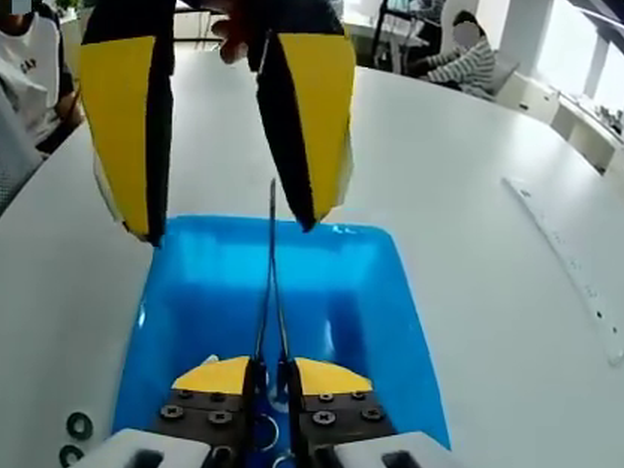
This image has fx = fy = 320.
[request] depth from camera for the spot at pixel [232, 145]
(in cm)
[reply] 31.4 centimetres
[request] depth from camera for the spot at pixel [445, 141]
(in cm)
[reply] 43.4 centimetres
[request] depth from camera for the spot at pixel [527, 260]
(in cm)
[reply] 26.7 centimetres
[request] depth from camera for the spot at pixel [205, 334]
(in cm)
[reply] 16.3 centimetres
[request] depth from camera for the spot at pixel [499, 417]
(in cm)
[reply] 15.0 centimetres
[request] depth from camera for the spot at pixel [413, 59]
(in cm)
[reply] 204.4 centimetres
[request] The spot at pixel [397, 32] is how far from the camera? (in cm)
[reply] 179.7 centimetres
